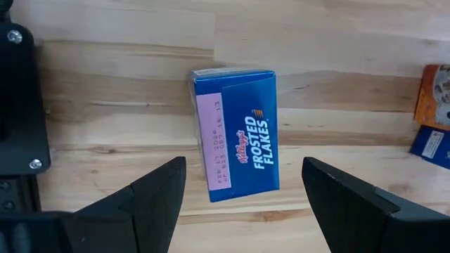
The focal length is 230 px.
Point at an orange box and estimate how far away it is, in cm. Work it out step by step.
Position in the image: (432, 115)
Opposite edges: (432, 65), (432, 126)
Apparent size = 126 − 65 = 61 px
Actual size ≈ 7.4 cm
Depth = focal length × actual size / apparent size = 230 × 7.4 / 61 = 27.9 cm
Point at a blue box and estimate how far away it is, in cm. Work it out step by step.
Position in the image: (233, 91)
Opposite edges: (198, 135), (277, 131)
Apparent size = √((277 − 198)² + (135 − 131)²) = 79 px
Actual size ≈ 4.4 cm
Depth = focal length × actual size / apparent size = 230 × 4.4 / 79 = 12.8 cm
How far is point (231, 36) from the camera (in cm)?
22.5
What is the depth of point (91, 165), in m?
0.24
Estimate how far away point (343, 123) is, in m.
0.28
